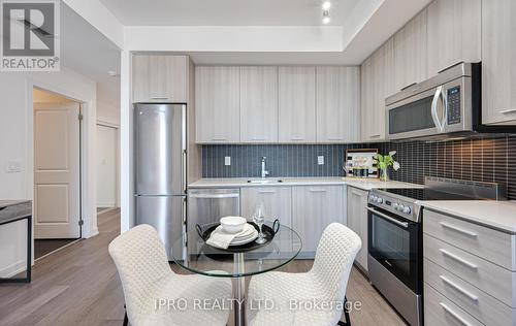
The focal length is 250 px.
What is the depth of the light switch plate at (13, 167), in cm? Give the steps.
Edge pixels: (5, 166), (22, 167)
Physical size ≈ 17.6 cm
Size in pixels = √((22 − 5)² + (167 − 166)²) = 17 px
Distance from the camera = focal length × physical size ÷ size in pixels = 250 × 17.6 ÷ 17 = 258.8 cm
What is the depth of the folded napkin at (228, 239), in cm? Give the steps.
Edge pixels: (206, 240), (257, 236)
Physical size ≈ 29.2 cm
Size in pixels = √((257 − 206)² + (240 − 236)²) = 51 px
Distance from the camera = focal length × physical size ÷ size in pixels = 250 × 29.2 ÷ 51 = 143.1 cm
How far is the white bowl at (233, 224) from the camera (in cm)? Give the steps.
Edge pixels: (219, 222), (246, 222)
Physical size ≈ 15.7 cm
Size in pixels = 246 − 219 = 27 px
Distance from the camera = focal length × physical size ÷ size in pixels = 250 × 15.7 ÷ 27 = 145.4 cm
